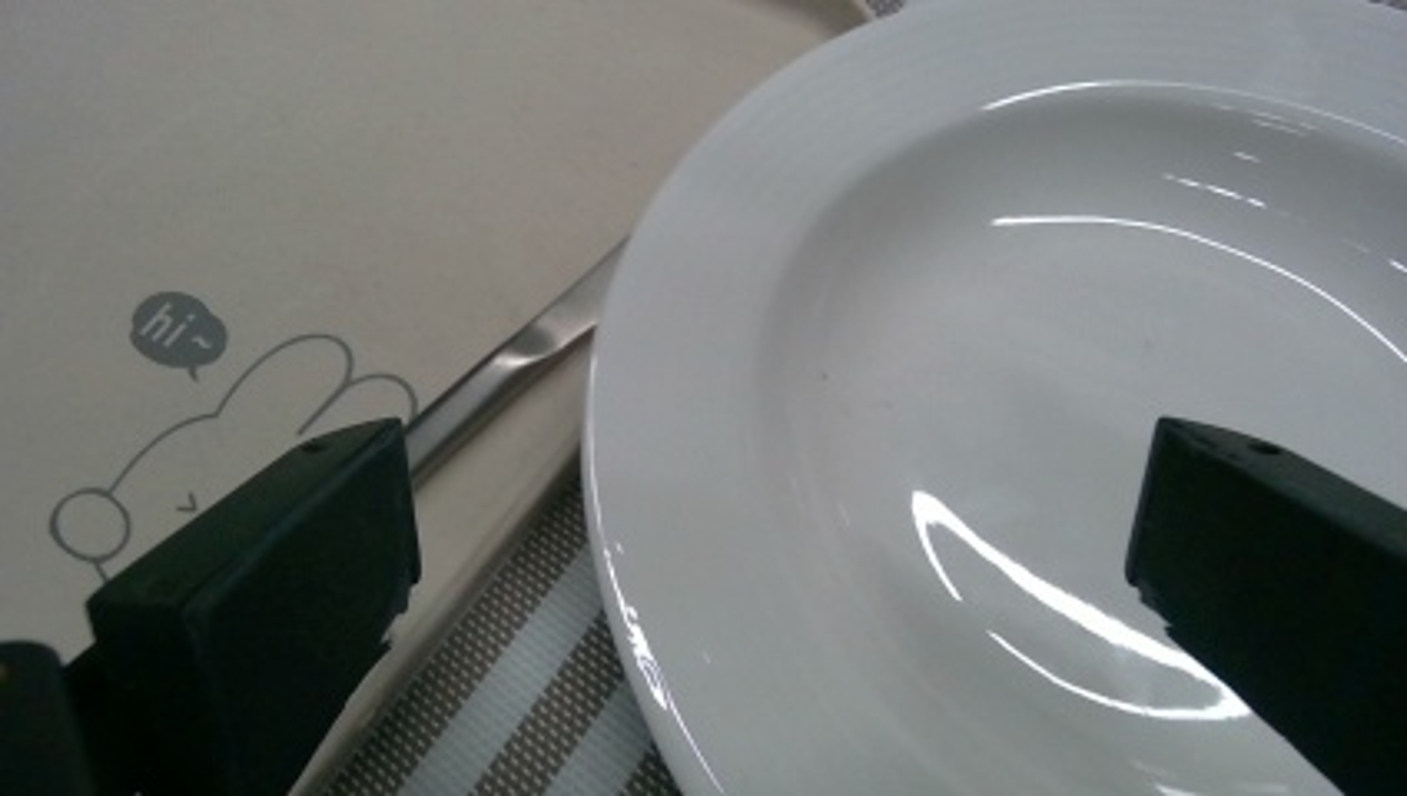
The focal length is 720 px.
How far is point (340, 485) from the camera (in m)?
0.072
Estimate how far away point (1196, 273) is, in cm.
15.6
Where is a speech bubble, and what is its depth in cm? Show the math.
Position in the image: (177, 330)
Edge pixels: (163, 362), (194, 300)
Size in the image = sqrt((194 - 163)^2 + (362 - 300)^2) = 69 px
Actual size ≈ 1.8 cm
Depth = focal length * actual size / size in the image = 720 * 1.8 / 69 = 18.8 cm
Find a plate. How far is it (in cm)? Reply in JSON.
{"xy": [1027, 233], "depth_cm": 16.3}
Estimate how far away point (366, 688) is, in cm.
13.2
